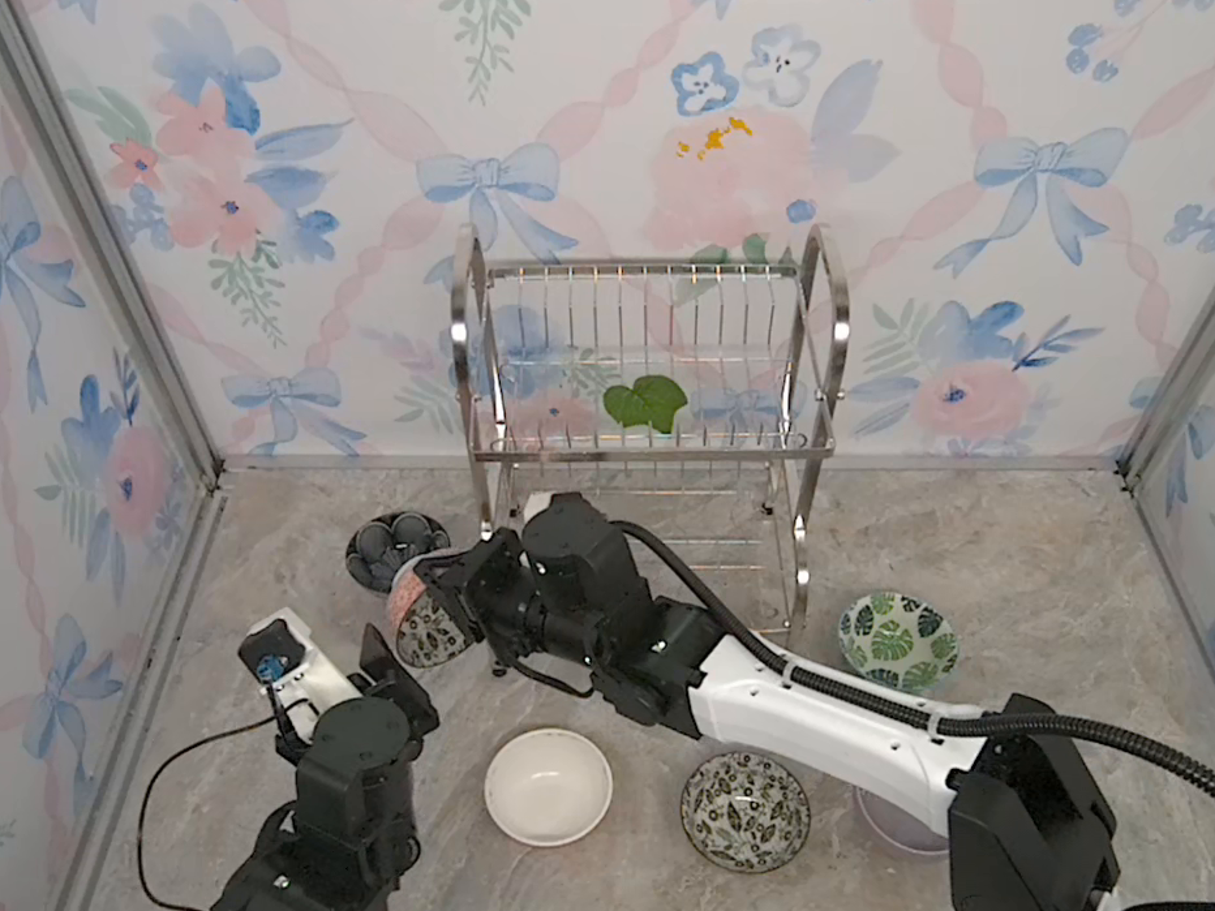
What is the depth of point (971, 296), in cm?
108.1
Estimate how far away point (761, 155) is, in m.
0.964
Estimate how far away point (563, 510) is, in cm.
66.3
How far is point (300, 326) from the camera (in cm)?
111.3
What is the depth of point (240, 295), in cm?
107.9
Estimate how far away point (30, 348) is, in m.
0.914
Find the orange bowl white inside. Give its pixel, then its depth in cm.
(549, 786), 93.1 cm
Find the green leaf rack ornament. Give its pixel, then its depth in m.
(652, 398), 0.903 m
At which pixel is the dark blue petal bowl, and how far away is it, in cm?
(391, 536), 110.8 cm
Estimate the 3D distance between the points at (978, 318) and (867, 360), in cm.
12.9
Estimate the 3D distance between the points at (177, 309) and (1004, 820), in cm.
100.6
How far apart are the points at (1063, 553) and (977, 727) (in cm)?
69.6
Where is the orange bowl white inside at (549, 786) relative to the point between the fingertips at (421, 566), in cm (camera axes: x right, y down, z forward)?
9.8, 21.1, 12.1
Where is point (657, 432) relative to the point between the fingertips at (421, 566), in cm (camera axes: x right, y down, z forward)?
19.9, -12.1, 6.7
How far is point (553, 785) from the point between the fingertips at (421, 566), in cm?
26.0
